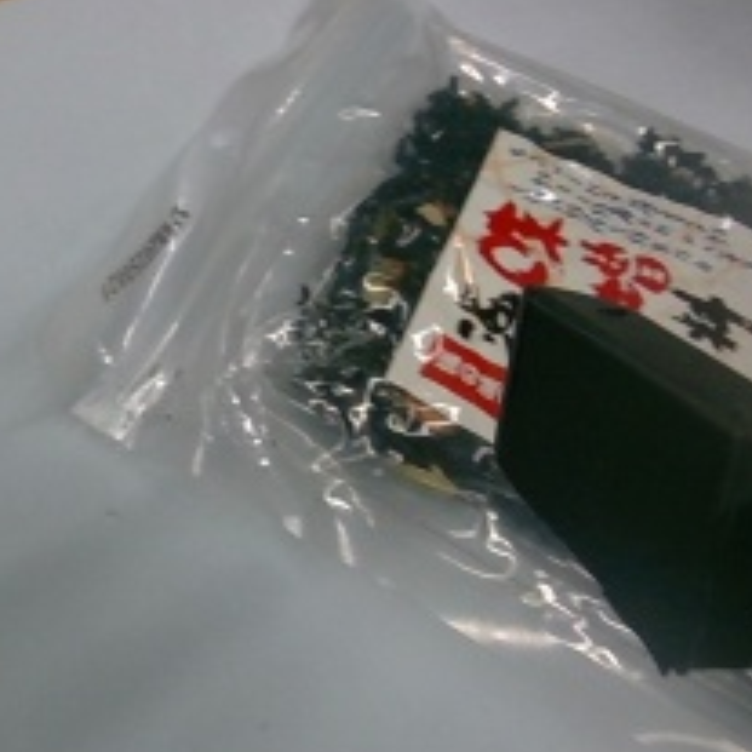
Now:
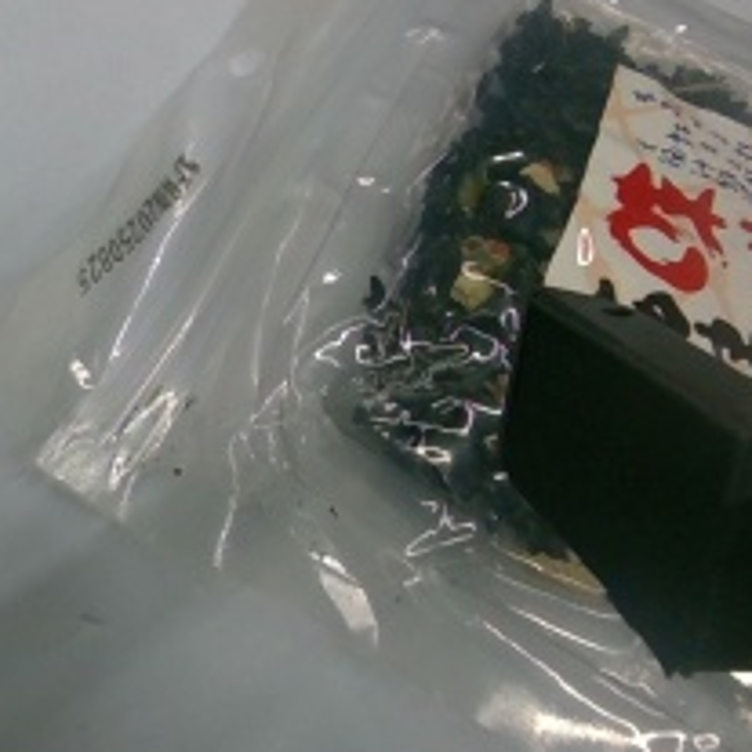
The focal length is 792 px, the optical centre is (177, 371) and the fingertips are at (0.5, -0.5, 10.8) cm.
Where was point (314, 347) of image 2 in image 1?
[261, 332]
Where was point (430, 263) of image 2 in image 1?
[345, 275]
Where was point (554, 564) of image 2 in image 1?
[420, 473]
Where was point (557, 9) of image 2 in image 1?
[460, 88]
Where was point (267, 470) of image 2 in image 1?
[226, 414]
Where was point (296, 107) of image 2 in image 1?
[257, 169]
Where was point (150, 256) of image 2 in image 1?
[152, 276]
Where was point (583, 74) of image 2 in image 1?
[472, 137]
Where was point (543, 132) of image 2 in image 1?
[435, 181]
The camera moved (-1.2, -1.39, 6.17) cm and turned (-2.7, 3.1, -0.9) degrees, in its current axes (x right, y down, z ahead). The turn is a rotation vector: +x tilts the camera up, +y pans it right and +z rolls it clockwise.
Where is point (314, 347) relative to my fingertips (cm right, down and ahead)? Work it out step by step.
In image 1: (261, 332)
Lens distortion: small
Without the rotation = (261, 332) rotated by (2.7, -3.1, 0.9) degrees = (219, 296)
Shift in x = 219 - 314 = -95 px
Pixels from centre = 219 - 177 = 42 px
Depth = (focal length * move right - pixels from centre * move ahead) / shift = (792 * (-1.2) - 42 * 6.17) / (-95) = (-950.4 - 259.14) / (-95) = -1209.54 / (-95) = 12.7 cm
Right of the camera = (x - centre x) * depth / focal length = (314 - 177) * 12.7 / 792 = 2.2 cm
Down from the camera = (y - centre y) * depth / focal length = (347 - 371) * 12.7 / 792 = -0.4 cm
From the fingertips = (right, down, depth) - fingertips = (2.2, -0.4, 12.7) - (0.5, -0.5, 10.8) = (1.7, 0.1, 1.9) cm
Between the fingers? no
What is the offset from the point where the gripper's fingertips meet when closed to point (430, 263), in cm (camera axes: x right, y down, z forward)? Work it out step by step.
In image 1: (345, 275)
Lens distortion: small
Without the rotation = (345, 275) rotated by (2.7, -3.1, 0.9) degrees = (303, 240)
Shift in x = 303 - 430 = -127 px
Pixels from centre = 303 - 177 = 126 px
Depth = (focal length * move right - pixels from centre * move ahead) / shift = (792 * (-1.2) - 126 * 6.17) / (-127) = (-950.4 - 777.42) / (-127) = -1727.82 / (-127) = 13.6 cm
Right of the camera = (x - centre x) * depth / focal length = (430 - 177) * 13.6 / 792 = 4.3 cm
Down from the camera = (y - centre y) * depth / focal length = (263 - 371) * 13.6 / 792 = -1.9 cm
From the fingertips = (right, down, depth) - fingertips = (4.3, -1.9, 13.6) - (0.5, -0.5, 10.8) = (3.8, -1.4, 2.8) cm
Between the fingers? no
